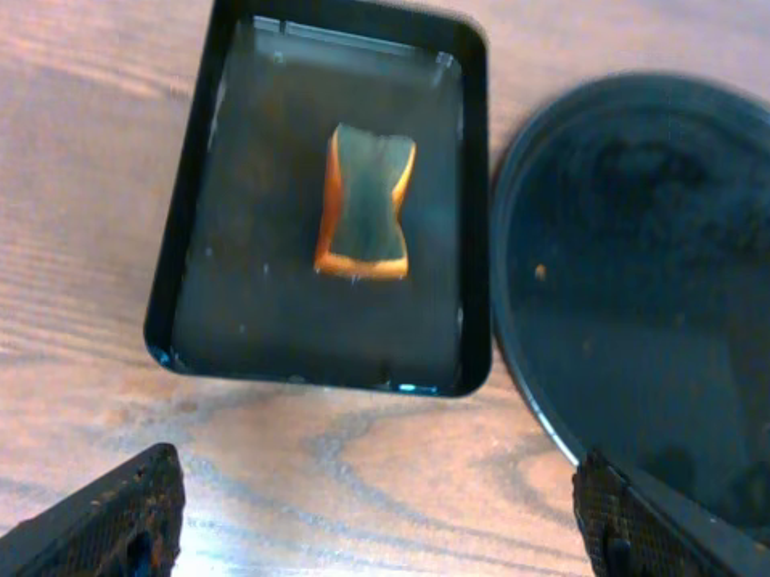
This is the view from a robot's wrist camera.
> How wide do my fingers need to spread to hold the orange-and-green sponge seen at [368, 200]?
around 0.049 m
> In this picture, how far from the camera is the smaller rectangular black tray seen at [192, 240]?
around 0.315 m
